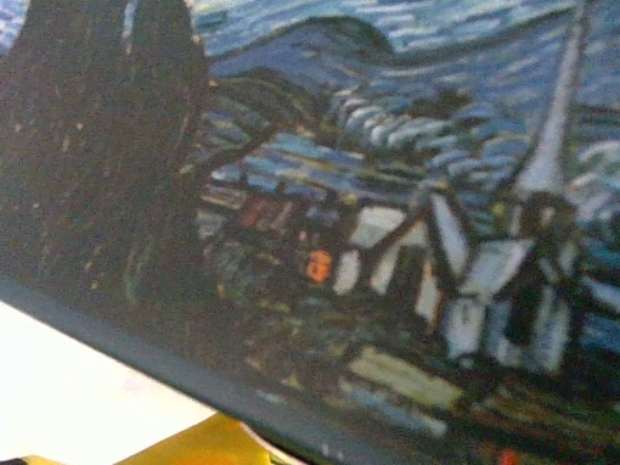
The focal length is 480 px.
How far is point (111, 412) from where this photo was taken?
1.128 ft

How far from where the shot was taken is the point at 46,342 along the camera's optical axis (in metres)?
0.383

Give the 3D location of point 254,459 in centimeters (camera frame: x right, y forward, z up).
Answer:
(-0.8, 7.0, -3.4)

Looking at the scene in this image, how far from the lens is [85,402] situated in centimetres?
36.2

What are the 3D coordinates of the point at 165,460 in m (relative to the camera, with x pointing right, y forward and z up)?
(-0.021, 0.070, -0.034)

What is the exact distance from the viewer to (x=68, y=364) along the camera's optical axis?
36.9 cm

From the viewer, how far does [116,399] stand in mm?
337

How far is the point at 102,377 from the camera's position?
0.343 m

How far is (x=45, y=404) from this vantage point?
0.400 meters

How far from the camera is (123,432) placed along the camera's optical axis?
338 mm

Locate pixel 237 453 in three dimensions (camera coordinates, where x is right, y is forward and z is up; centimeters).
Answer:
(-1.1, 7.1, -3.3)

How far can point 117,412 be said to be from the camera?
13.33 inches
